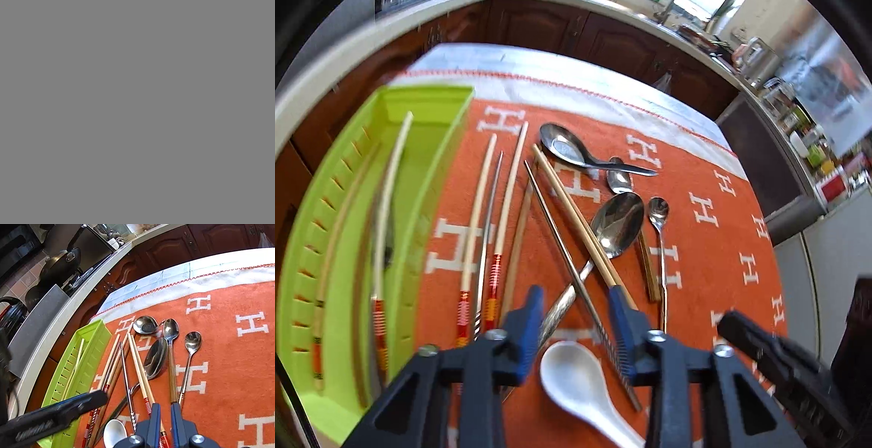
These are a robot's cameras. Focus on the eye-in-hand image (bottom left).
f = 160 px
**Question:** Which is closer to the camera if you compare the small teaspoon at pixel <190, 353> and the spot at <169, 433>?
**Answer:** the spot at <169, 433>

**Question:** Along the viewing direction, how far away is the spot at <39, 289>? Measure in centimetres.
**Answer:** 73.5 cm

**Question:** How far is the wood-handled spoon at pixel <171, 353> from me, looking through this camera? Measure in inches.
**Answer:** 8.7 in

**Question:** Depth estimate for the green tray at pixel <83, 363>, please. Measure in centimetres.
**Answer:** 29.8 cm

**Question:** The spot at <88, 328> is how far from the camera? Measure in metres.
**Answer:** 0.399 m

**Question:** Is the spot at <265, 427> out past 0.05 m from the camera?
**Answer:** yes

